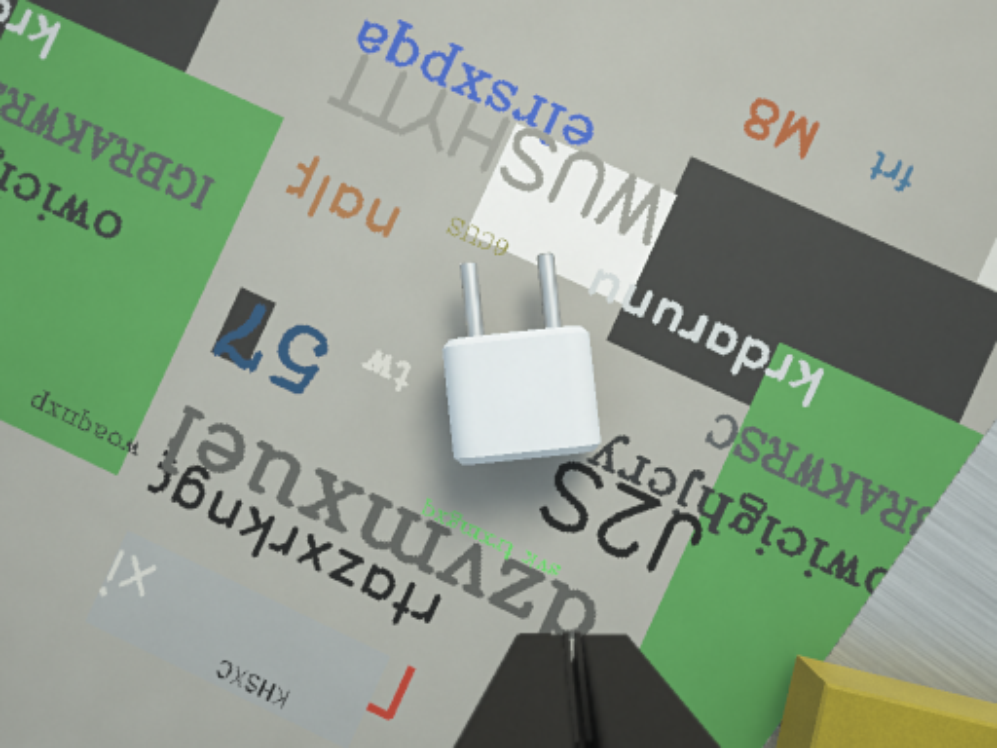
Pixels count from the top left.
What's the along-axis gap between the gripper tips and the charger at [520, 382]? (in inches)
About 3.1 in
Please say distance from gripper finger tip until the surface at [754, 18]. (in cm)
About 16.9 cm
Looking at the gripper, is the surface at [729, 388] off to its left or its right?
Right
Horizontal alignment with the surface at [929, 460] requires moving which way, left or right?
Right
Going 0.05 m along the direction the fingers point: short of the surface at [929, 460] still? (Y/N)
Y
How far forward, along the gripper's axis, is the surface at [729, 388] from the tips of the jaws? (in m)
About 0.094 m
